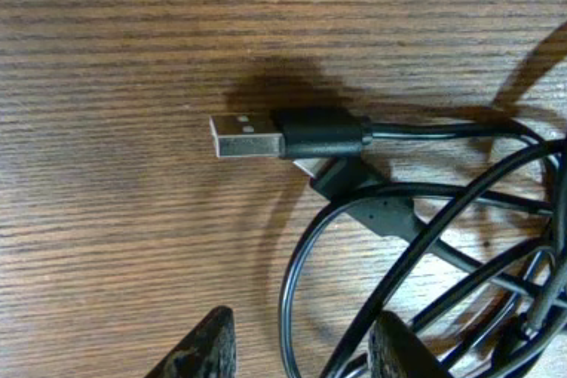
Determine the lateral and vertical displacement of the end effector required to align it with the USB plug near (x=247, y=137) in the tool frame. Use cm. It's 1.2 centimetres left and 3.5 centimetres up.
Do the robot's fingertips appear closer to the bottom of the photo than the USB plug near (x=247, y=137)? Yes.
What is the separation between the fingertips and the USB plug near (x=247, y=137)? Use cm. Estimated at 4.1 centimetres.
